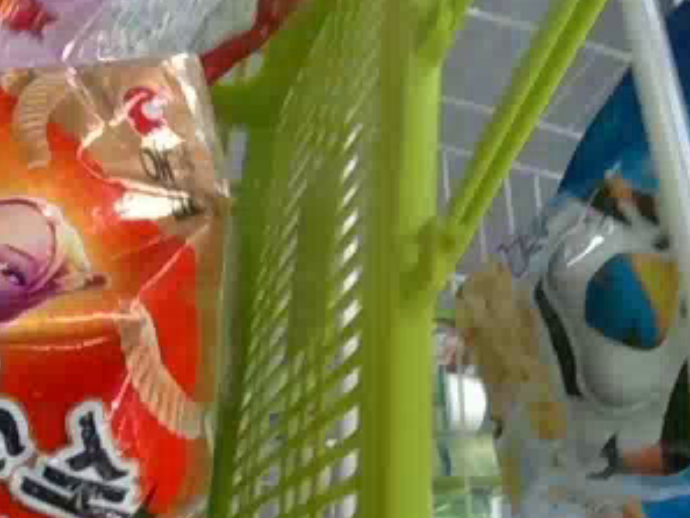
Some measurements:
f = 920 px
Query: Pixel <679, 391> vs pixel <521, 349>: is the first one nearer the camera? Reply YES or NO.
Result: YES
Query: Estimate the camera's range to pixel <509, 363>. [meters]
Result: 0.543 m
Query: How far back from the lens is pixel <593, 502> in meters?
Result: 0.500 m
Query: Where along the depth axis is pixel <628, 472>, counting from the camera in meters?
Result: 0.465 m
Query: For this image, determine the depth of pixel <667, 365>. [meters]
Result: 0.459 m
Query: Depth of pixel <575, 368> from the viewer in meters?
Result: 0.495 m
